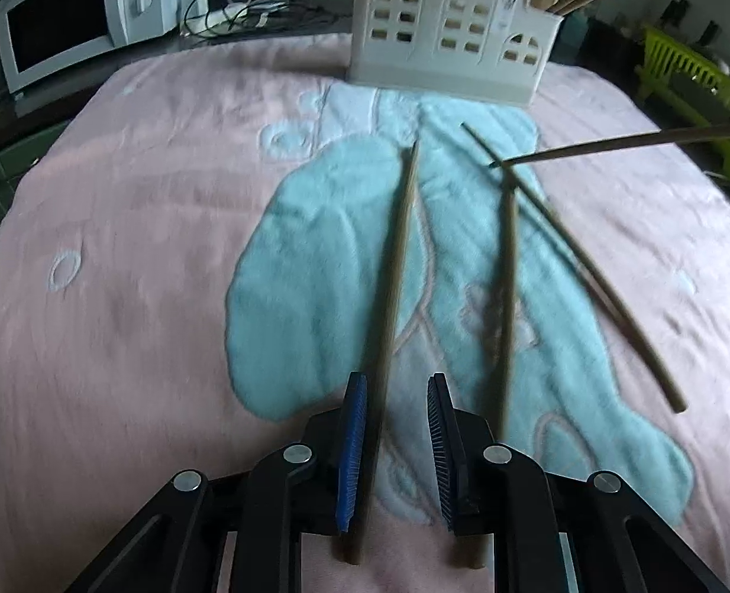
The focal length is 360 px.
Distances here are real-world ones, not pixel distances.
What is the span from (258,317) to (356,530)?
3.66 inches

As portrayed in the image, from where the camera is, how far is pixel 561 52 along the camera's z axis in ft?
2.128

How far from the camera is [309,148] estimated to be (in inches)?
8.94

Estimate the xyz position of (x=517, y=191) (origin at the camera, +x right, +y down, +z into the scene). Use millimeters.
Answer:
(99, -69, 218)

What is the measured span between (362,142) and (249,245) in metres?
0.115

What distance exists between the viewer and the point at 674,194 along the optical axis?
0.257 metres

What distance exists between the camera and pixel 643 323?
0.163 m

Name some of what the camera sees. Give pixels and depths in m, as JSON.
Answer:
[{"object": "towel", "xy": [116, 277], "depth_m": 0.155}, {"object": "chopstick", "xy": [397, 259], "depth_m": 0.172}]

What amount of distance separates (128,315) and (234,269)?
0.057m

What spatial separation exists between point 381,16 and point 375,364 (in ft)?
0.938

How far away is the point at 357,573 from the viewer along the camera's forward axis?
0.095 metres

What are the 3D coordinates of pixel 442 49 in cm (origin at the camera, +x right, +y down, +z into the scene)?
(6.4, -22.0, 26.6)

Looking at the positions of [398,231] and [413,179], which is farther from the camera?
[413,179]

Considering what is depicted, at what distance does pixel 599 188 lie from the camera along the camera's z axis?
0.235 m

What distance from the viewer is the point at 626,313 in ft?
0.540

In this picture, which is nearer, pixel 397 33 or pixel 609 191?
pixel 609 191

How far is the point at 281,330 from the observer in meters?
0.148
